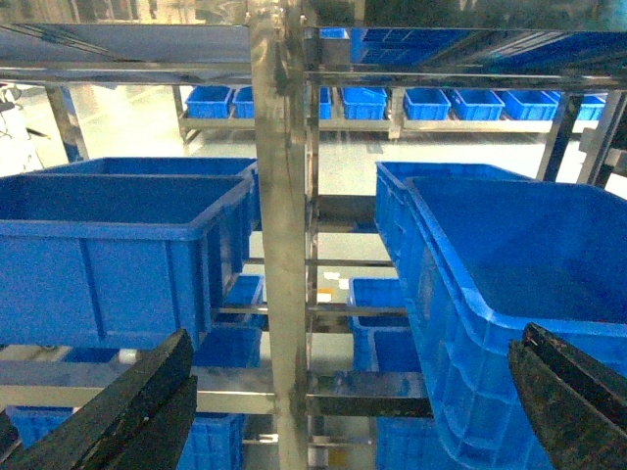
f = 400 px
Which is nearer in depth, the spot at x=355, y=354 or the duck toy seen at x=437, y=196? Not in frame
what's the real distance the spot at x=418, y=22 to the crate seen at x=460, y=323 About 23.9 centimeters
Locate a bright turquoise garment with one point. No bright turquoise garment visible
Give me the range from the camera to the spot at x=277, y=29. About 26.7 centimeters
